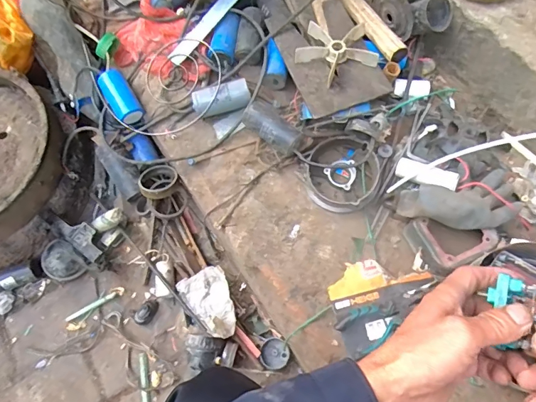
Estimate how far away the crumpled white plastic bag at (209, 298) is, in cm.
77.6
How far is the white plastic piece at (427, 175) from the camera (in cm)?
67.6
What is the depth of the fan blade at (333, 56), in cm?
71.7
